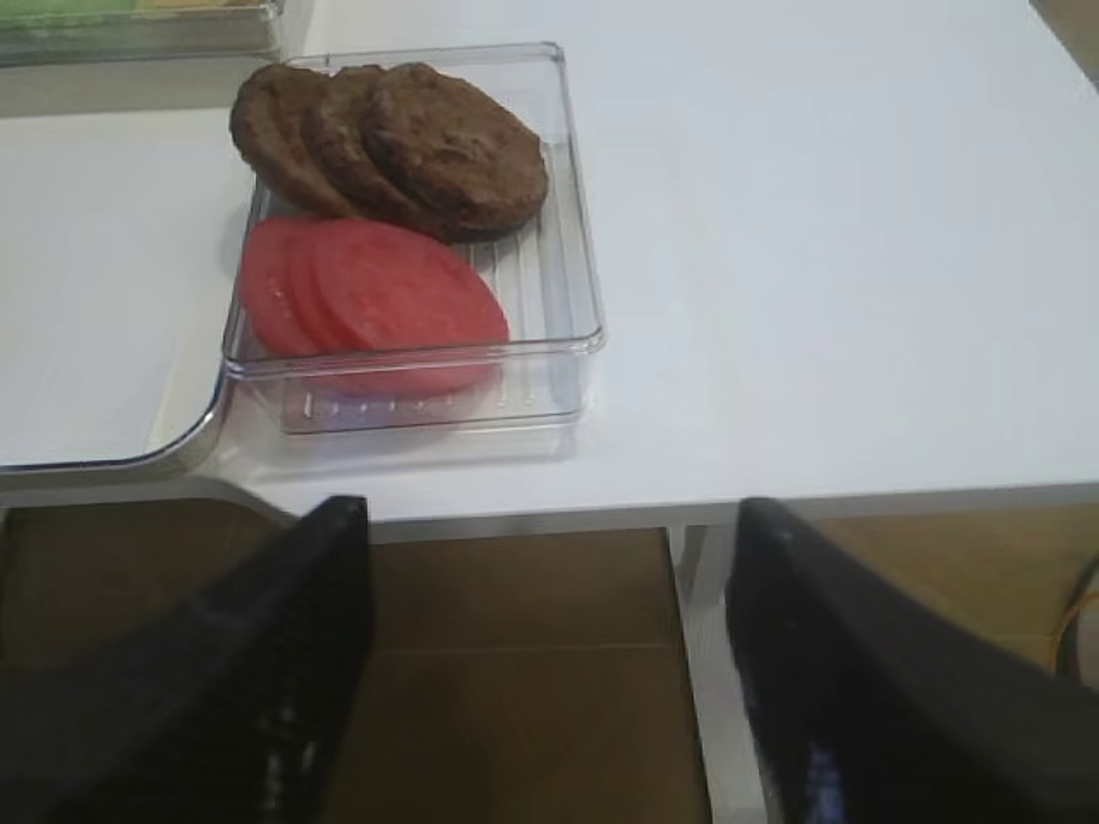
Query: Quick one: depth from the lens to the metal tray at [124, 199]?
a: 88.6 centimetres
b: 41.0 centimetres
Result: b
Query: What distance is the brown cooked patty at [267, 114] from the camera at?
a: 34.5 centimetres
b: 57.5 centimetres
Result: a
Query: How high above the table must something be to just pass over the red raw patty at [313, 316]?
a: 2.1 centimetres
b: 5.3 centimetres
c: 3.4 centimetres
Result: b
